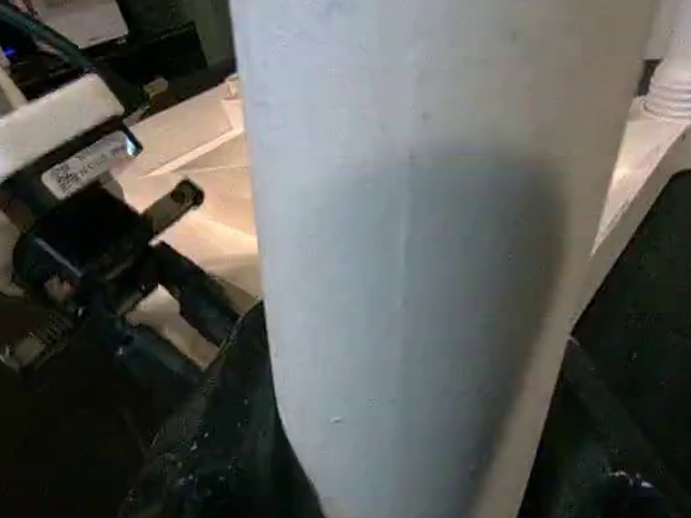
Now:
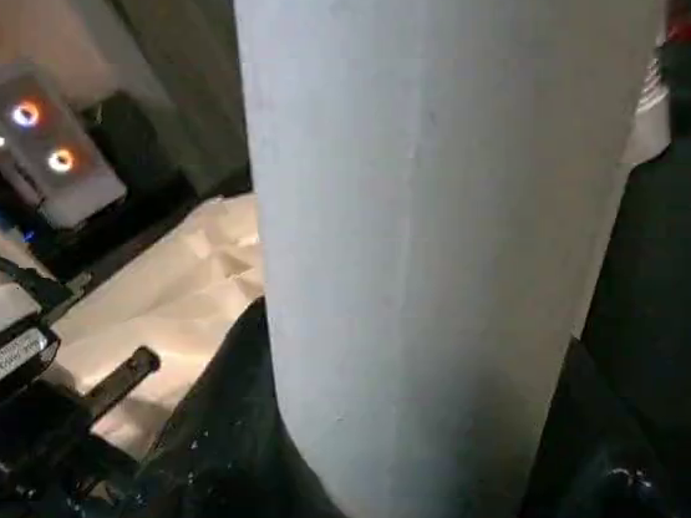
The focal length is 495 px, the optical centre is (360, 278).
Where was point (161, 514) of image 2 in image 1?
on the gripper
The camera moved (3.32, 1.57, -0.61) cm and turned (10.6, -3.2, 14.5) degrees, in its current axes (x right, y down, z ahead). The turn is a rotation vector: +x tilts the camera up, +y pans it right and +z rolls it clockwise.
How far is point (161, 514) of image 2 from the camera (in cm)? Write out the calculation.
In image 1: it moves with the camera, so can't triangulate
Depth by eye ≈ 5.6 cm
